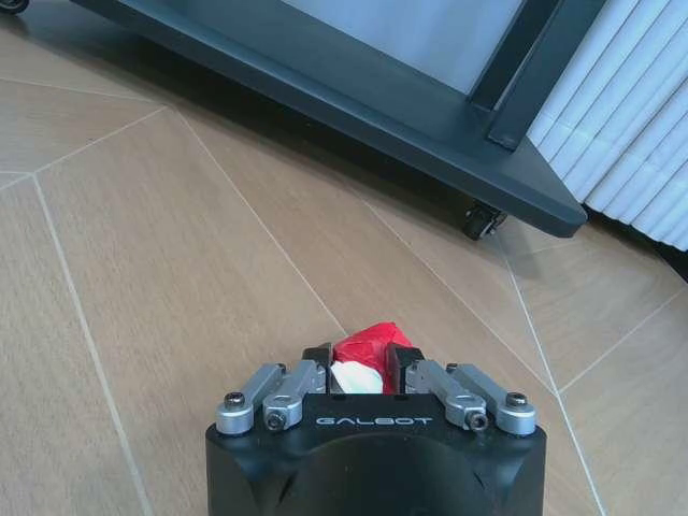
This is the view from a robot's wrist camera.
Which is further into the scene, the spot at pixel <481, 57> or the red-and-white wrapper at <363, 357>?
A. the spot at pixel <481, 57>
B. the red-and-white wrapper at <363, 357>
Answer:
A
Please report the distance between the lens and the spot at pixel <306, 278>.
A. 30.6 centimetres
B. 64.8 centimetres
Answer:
A
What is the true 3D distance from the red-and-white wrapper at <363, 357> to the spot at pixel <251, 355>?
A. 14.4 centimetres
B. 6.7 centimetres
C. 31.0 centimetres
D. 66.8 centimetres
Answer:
B
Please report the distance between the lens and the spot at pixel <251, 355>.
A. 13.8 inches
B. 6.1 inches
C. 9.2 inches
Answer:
C
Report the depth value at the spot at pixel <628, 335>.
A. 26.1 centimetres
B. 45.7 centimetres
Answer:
B
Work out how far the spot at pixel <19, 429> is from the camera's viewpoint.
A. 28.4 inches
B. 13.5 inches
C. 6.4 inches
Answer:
C
